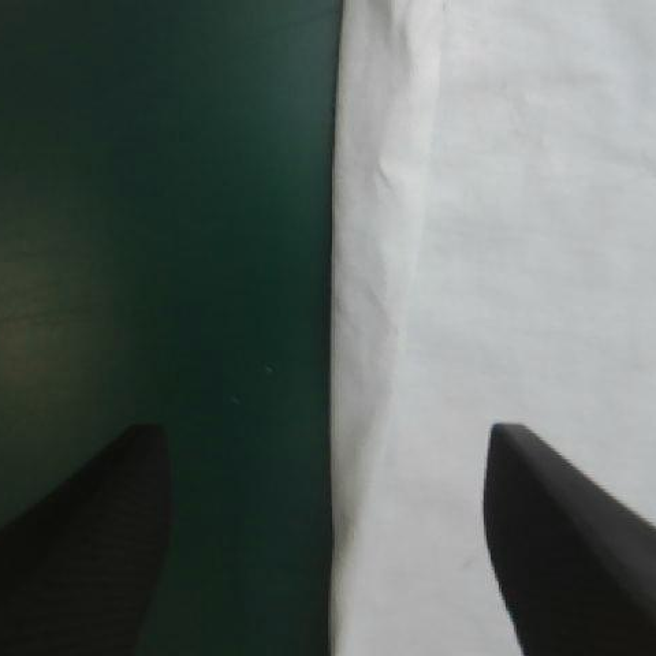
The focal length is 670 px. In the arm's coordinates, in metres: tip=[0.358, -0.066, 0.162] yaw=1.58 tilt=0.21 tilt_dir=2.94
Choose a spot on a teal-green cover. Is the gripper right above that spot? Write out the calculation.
Teal-green cover: pixel (18, 315)
Where the gripper would land: (318, 355)
Gap right in the image ≈ -0.086 m
Gap up in the image ≈ 0.015 m
Image right, in the arm's axes = (cos(yaw), sin(yaw)) = (cos(1.58), sin(1.58)) = (-0.009, 1.000)
Image up, in the arm's axes = (-sin(yaw), cos(yaw)) = (-1.000, -0.009)
Move = gap right · image right + gap up · image up = -0.086 · (-0.009, 1.000) + 0.015 · (-1.000, -0.009) = (-0.014, -0.086) m
Target = tip + move = (0.358, -0.066) + (-0.014, -0.086) = (0.344, -0.152) m
Length of the move = √((-0.014)² + (-0.086)²) = 0.087 m
Lined up (within 0.02 m)? 0.087 ≥ 0.02, so no
